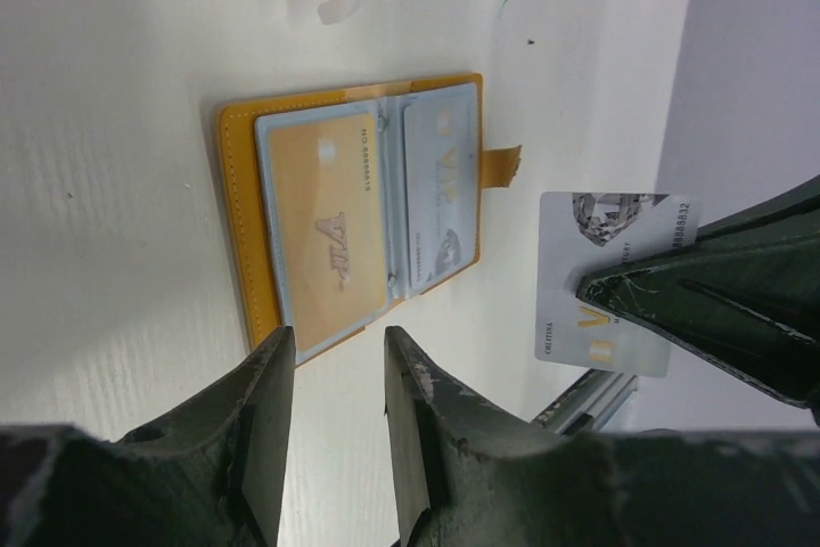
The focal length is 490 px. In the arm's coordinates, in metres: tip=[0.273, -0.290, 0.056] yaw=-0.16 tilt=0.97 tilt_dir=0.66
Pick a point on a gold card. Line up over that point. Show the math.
Gold card: pixel (325, 164)
Where the gripper would land: (255, 306)
Offset right in the image ≈ 0.029 m
Offset up in the image ≈ 0.050 m
Image right, in the arm's axes = (cos(yaw), sin(yaw)) = (cos(-0.16), sin(-0.16)) = (0.987, -0.159)
Image up, in the arm's axes = (-sin(yaw), cos(yaw)) = (0.159, 0.987)
Move = offset right × image right + offset up × image up = 0.029 × (0.987, -0.159) + 0.050 × (0.159, 0.987) = (0.037, 0.045) m
New position = tip + move = (0.273, -0.290) + (0.037, 0.045) = (0.310, -0.245) m
Distance to move = √(0.037² + 0.045²) = 0.058 m
Lined up to begin with (within 0.02 m)? 0.058 ≥ 0.02, so no
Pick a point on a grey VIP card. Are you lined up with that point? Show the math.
Grey VIP card: pixel (442, 113)
Where the gripper would land: (255, 306)
Offset right in the image ≈ 0.103 m
Offset up in the image ≈ 0.072 m
Image right, in the arm's axes = (cos(yaw), sin(yaw)) = (cos(-0.16), sin(-0.16)) = (0.987, -0.159)
Image up, in the arm's axes = (-sin(yaw), cos(yaw)) = (0.159, 0.987)
Move = offset right × image right + offset up × image up = 0.103 × (0.987, -0.159) + 0.072 × (0.159, 0.987) = (0.113, 0.055) m
New position = tip + move = (0.273, -0.290) + (0.113, 0.055) = (0.386, -0.235) m
Distance to move = √(0.113² + 0.055²) = 0.126 m
Lined up (within 0.02 m)? 0.126 ≥ 0.02, so no
